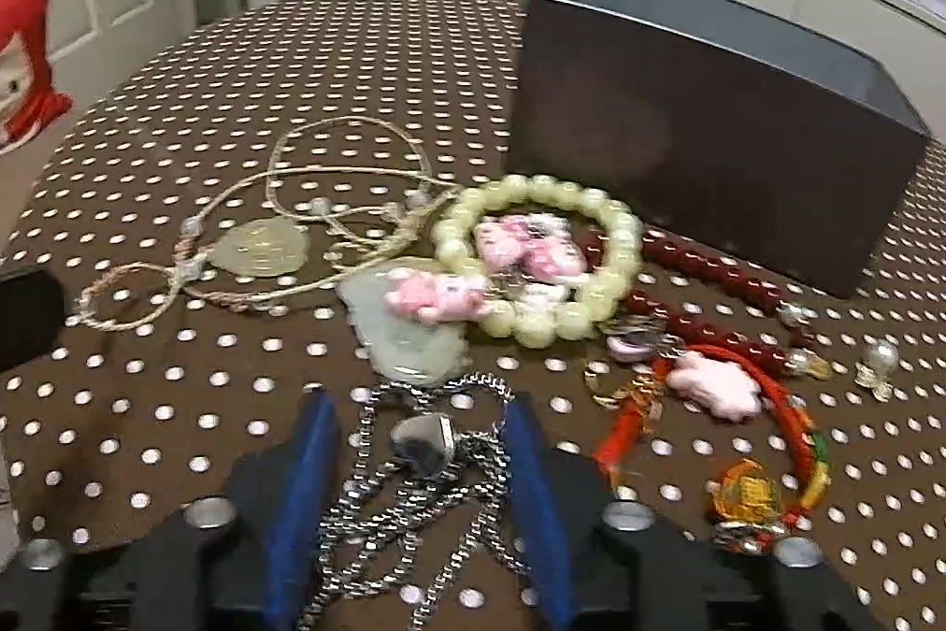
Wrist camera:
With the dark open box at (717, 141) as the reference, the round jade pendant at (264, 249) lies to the left in the picture.
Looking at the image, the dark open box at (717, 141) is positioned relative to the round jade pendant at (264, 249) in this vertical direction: up.
